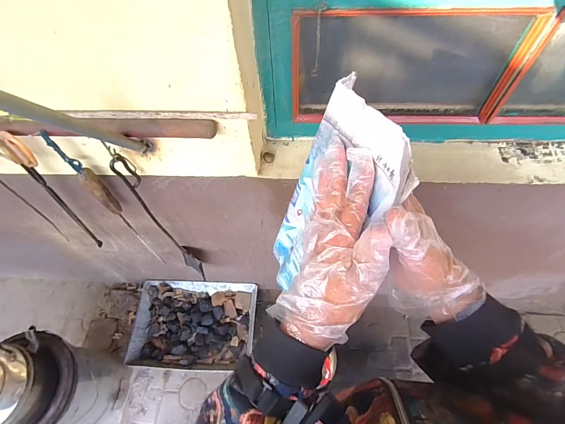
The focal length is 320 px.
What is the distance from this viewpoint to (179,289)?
1353 mm

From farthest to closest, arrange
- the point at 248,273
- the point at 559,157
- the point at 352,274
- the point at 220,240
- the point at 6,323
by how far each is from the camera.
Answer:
the point at 6,323 → the point at 248,273 → the point at 220,240 → the point at 559,157 → the point at 352,274

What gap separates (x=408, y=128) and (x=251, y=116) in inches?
14.71

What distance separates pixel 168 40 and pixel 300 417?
492mm

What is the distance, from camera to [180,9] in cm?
42.2

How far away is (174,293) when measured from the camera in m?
1.344

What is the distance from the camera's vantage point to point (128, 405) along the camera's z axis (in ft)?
3.904

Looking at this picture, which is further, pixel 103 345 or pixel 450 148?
pixel 103 345

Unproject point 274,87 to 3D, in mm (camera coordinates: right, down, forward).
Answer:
(-16, -243, 630)

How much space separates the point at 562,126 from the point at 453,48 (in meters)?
0.321

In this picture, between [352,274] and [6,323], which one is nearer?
[352,274]

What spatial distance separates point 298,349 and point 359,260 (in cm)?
10.6

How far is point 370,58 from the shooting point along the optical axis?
2.039 ft

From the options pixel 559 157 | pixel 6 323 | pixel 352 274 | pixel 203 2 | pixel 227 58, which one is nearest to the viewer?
pixel 352 274

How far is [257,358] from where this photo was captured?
0.312m

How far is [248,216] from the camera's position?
0.848 meters

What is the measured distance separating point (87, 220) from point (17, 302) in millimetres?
851

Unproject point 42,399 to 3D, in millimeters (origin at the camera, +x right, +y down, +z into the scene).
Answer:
(-614, 478, 824)

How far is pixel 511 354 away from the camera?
11.38 inches

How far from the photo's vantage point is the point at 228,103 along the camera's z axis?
0.542 meters

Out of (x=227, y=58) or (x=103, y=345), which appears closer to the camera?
(x=227, y=58)

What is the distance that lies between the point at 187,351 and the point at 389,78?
1.155 meters

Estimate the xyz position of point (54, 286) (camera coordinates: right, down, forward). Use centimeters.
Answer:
(-100.5, 32.9, 142.5)
